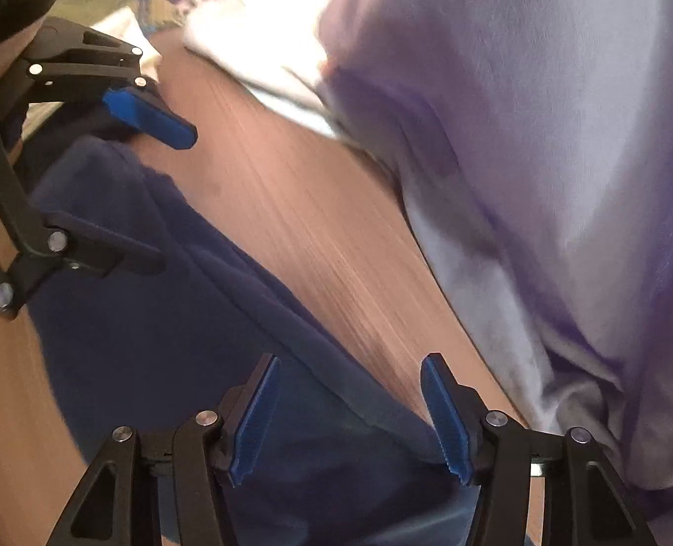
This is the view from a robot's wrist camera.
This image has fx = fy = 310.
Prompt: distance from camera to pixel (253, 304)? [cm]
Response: About 14.9 centimetres from the camera.

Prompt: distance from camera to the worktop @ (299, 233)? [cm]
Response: About 21.2 centimetres from the camera.

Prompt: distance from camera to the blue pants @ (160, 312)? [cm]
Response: About 14.5 centimetres from the camera.

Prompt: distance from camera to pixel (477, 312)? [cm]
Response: About 19.4 centimetres from the camera.

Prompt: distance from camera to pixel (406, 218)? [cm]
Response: About 23.9 centimetres from the camera.

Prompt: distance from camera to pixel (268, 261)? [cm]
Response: About 19.8 centimetres from the camera.

